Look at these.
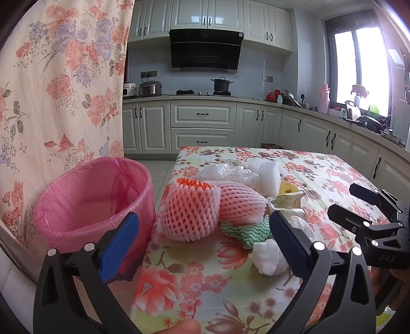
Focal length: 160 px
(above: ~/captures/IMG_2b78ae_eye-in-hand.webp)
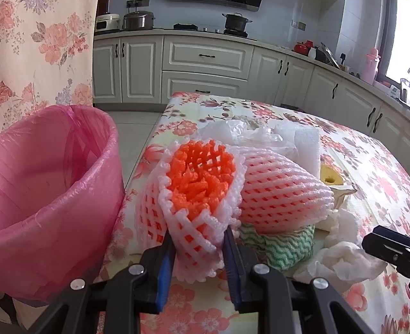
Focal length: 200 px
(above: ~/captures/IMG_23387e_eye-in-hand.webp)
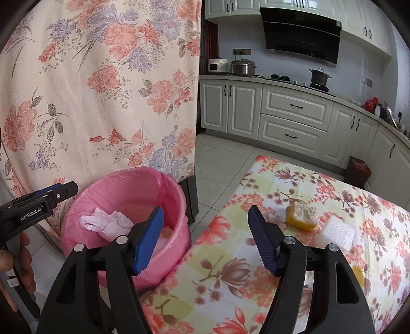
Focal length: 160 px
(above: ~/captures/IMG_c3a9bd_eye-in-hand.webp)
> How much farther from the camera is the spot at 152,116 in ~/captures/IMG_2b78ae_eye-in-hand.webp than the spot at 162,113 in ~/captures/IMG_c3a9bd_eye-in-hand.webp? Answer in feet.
3.9 feet
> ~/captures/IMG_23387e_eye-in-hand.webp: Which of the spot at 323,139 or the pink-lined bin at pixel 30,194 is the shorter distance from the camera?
The pink-lined bin at pixel 30,194
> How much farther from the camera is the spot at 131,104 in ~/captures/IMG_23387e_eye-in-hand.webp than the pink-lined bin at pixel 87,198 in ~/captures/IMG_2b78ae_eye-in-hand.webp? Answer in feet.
4.6 feet
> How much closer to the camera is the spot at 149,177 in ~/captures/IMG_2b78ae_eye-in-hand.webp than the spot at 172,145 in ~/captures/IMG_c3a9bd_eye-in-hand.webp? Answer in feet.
1.0 feet
